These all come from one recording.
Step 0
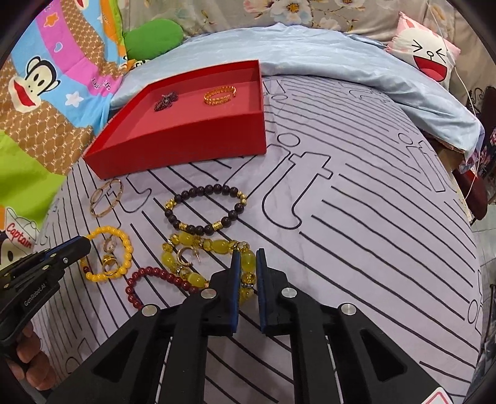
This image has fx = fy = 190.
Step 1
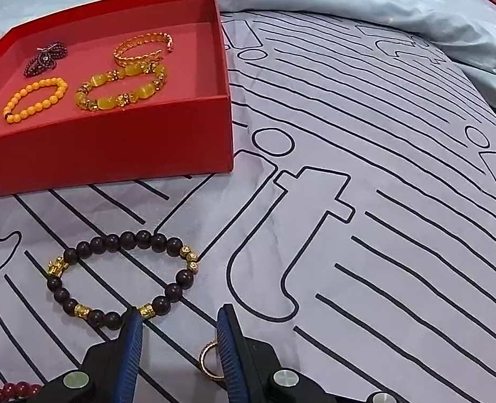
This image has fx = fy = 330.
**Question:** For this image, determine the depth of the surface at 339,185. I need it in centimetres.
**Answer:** Depth: 18.4 cm.

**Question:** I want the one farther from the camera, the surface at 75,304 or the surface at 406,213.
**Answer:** The surface at 406,213 is farther.

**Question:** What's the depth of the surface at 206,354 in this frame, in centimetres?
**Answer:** Depth: 12.8 cm.

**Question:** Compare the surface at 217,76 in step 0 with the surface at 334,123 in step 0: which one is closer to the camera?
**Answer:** The surface at 334,123 in step 0 is the nearer one.

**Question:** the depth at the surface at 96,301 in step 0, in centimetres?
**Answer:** Roughly 12.9 cm.

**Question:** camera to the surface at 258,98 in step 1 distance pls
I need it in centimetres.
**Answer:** Somewhere near 23.3 cm.

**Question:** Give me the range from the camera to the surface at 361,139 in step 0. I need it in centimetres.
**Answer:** It's 19.5 cm away.

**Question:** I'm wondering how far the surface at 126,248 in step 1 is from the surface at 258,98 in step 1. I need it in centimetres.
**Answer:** Straight line: 14.3 cm.

